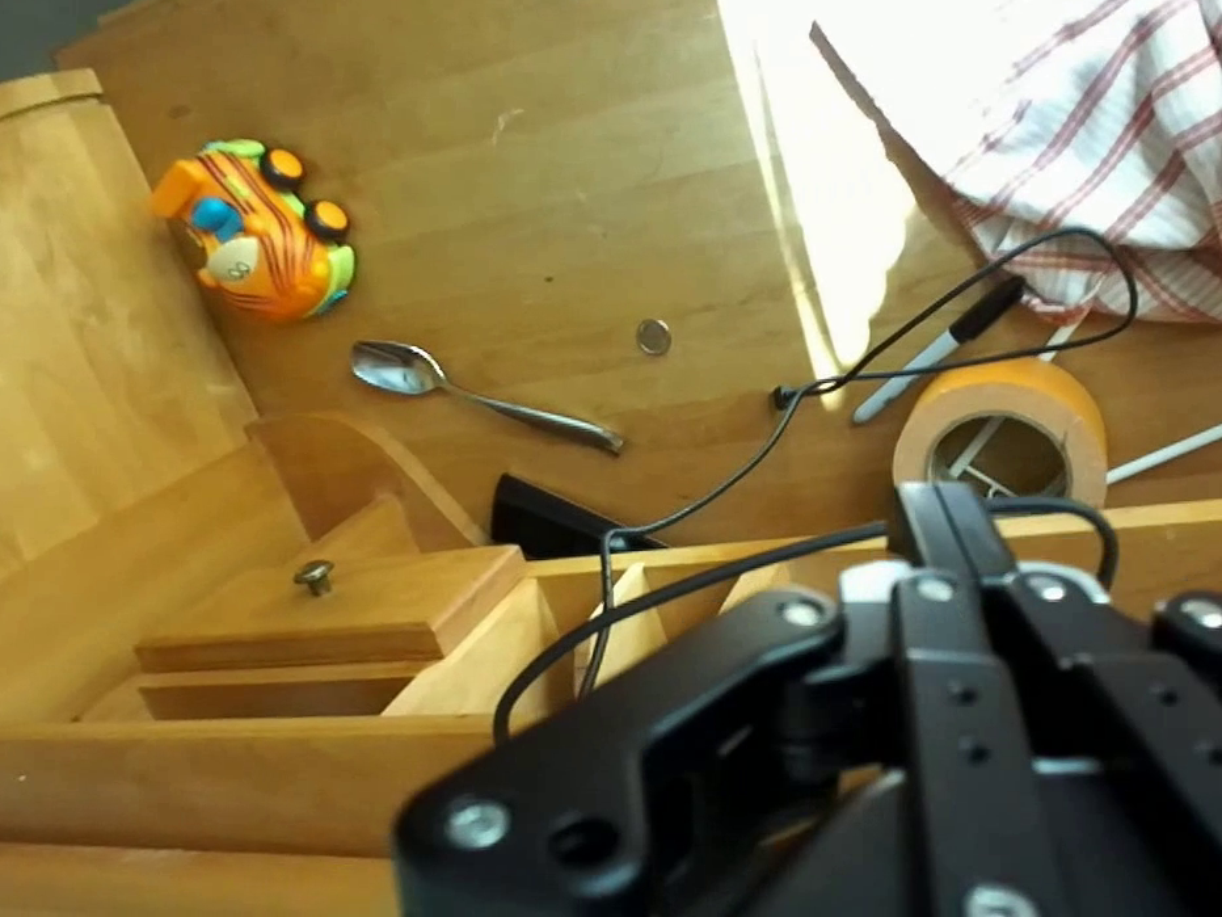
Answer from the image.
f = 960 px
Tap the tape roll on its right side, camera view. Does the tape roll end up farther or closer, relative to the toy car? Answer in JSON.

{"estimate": "closer"}

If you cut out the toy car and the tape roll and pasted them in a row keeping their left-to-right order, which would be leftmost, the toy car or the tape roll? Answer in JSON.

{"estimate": "the toy car"}

